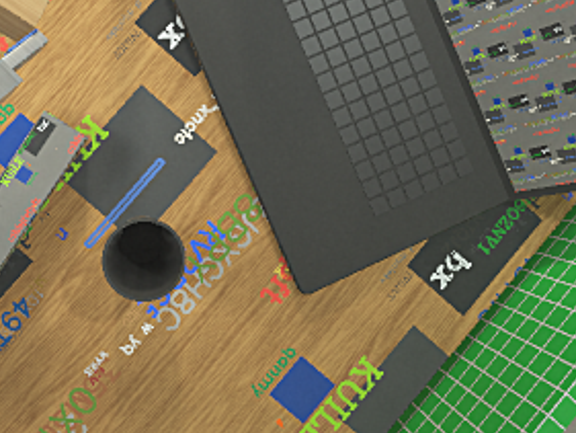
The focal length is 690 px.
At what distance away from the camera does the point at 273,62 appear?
0.66 m

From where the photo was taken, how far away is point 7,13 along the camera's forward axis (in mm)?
482

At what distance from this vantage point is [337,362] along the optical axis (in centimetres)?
72.3

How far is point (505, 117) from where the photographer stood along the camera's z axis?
0.69m

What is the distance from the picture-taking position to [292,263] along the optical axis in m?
0.69
